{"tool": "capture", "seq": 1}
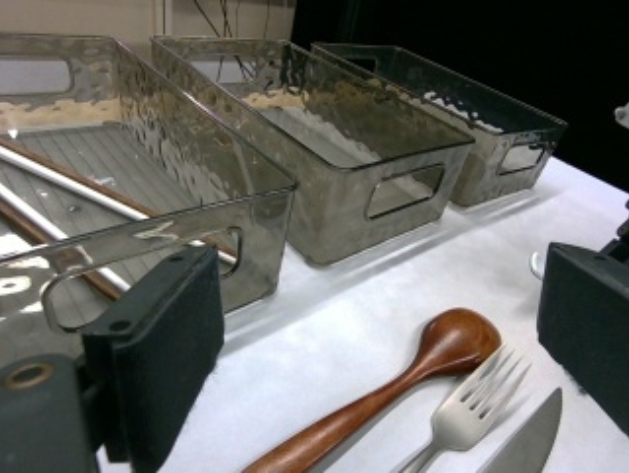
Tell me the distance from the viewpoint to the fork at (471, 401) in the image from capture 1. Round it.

The image puts the fork at (471, 401) in the image from capture 1 at a depth of 9in.

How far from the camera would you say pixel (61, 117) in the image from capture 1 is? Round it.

By my estimate, pixel (61, 117) in the image from capture 1 is 15in from the camera.

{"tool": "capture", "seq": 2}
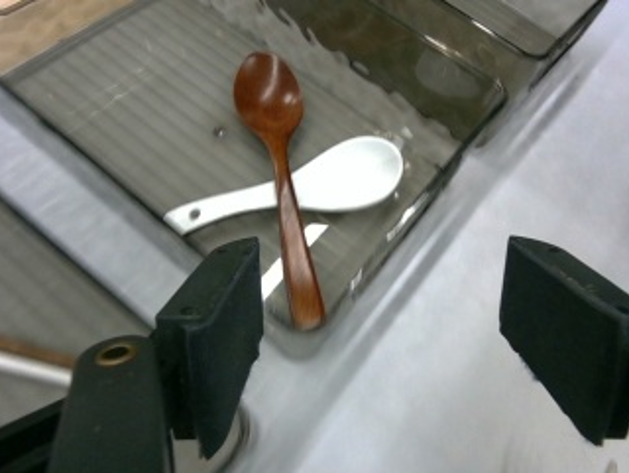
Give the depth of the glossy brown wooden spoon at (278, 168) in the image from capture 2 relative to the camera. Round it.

Measured from the camera, the glossy brown wooden spoon at (278, 168) in the image from capture 2 is 9in away.

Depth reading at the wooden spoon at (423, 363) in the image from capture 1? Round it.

The z-distance from the camera to the wooden spoon at (423, 363) in the image from capture 1 is 9in.

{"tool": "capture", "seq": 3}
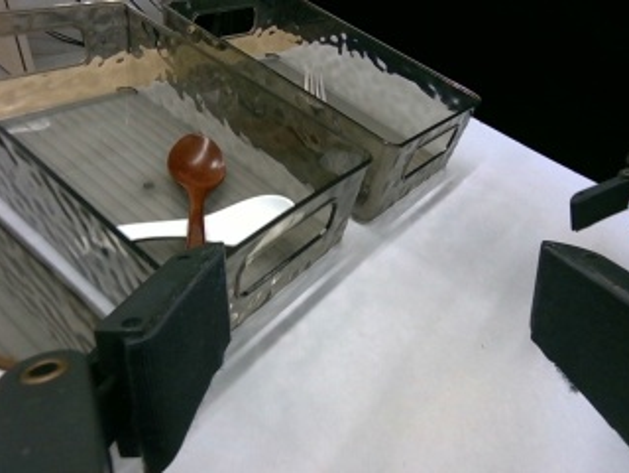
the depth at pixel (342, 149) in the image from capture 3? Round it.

Measured from the camera, pixel (342, 149) in the image from capture 3 is 11in away.

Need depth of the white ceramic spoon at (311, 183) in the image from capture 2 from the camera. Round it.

In camera coordinates, the white ceramic spoon at (311, 183) in the image from capture 2 has a depth of 9in.

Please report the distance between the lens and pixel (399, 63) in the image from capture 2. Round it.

Pixel (399, 63) in the image from capture 2 is at a depth of 10in.

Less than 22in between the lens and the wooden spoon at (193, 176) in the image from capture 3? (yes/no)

Yes

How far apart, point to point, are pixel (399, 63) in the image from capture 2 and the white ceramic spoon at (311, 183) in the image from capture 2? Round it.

Going straight from pixel (399, 63) in the image from capture 2 to the white ceramic spoon at (311, 183) in the image from capture 2 covers 4in.

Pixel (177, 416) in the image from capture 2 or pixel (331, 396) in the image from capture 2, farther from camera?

Of the pair pixel (177, 416) in the image from capture 2 and pixel (331, 396) in the image from capture 2, the one farther out is pixel (331, 396) in the image from capture 2.

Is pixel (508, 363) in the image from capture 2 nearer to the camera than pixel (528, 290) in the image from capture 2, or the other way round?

From the camera's viewpoint, the closer of pixel (528, 290) in the image from capture 2 and pixel (508, 363) in the image from capture 2 is pixel (528, 290) in the image from capture 2.

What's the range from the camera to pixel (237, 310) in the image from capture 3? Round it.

In camera coordinates, pixel (237, 310) in the image from capture 3 has a depth of 9in.

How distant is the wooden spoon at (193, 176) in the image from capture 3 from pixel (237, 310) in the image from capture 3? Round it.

As the crow flies, pixel (237, 310) in the image from capture 3 to the wooden spoon at (193, 176) in the image from capture 3 is 5in.

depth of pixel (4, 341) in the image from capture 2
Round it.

The estimated depth of pixel (4, 341) in the image from capture 2 from the camera is 8in.

